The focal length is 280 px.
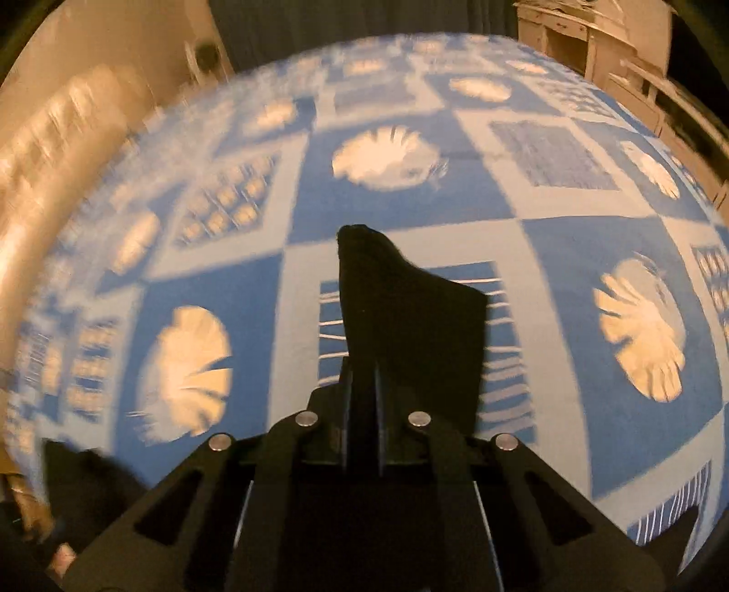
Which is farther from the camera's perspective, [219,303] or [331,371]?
[219,303]

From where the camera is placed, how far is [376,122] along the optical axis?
0.368 metres

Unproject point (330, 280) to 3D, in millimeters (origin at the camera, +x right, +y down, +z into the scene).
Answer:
(-30, -12, 238)

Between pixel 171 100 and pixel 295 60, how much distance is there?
39.30 inches

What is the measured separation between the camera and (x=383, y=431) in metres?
0.076

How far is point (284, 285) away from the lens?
24.4cm

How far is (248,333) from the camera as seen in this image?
0.226 m

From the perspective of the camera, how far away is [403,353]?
18.4cm

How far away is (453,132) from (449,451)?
0.385m

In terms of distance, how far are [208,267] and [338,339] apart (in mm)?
181

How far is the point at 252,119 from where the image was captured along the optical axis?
480 millimetres

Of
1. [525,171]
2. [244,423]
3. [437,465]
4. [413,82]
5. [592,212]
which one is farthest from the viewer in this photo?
[413,82]

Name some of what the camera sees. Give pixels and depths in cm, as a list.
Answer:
- pants [410, 314]: 19.7 cm

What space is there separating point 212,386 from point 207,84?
2.031 metres

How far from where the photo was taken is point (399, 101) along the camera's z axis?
0.399m

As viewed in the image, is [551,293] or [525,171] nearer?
[551,293]

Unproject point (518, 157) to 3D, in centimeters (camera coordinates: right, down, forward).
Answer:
(19.2, -17.2, 28.1)

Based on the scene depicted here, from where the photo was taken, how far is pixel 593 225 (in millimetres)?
215
